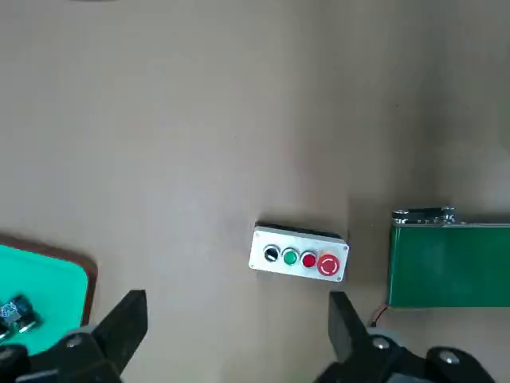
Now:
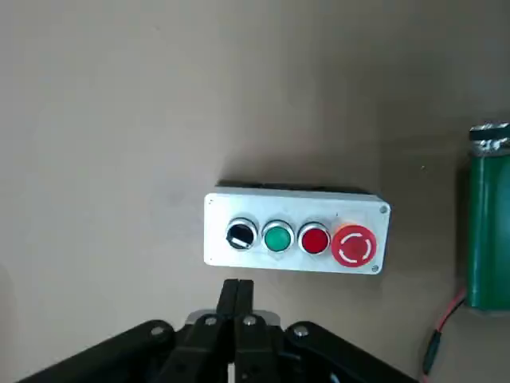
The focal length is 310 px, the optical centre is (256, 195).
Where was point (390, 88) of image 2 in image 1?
[356, 182]
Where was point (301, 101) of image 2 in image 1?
[308, 183]
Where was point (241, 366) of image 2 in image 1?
on the gripper
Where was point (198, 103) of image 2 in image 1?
[251, 178]
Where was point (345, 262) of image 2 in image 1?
[323, 273]
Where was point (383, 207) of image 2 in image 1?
[345, 247]
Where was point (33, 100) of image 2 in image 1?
[159, 166]
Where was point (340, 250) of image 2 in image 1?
[321, 266]
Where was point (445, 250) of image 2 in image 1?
[381, 274]
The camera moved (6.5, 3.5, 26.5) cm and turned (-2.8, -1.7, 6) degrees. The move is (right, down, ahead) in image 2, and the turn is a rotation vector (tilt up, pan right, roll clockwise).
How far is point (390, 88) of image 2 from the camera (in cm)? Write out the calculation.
Match in image 1: (356, 182)
Lens distortion: small
With the camera's turn undone = (356, 182) rotated by (2.8, 1.7, -6) degrees = (364, 156)
Parallax in y = 156 − 88 = 68 px
Pixels from centre = 156 − 195 = -39 px
Depth = (focal length × move down − pixels from centre × move ahead) / parallax = (310 × 3.5 − (-39) × 26.5) / 68 = (1085 − (-1033.5)) / 68 = 2118.5 / 68 = 31.2 cm
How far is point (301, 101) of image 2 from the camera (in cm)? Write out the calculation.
Match in image 1: (308, 183)
Lens distortion: small
With the camera's turn undone = (308, 183) rotated by (2.8, 1.7, -6) degrees = (315, 162)
Parallax in y = 162 − 101 = 61 px
Pixels from centre = 162 − 195 = -33 px
Depth = (focal length × move down − pixels from centre × move ahead) / parallax = (310 × 3.5 − (-33) × 26.5) / 61 = (1085 − (-874.5)) / 61 = 1959.5 / 61 = 32.1 cm
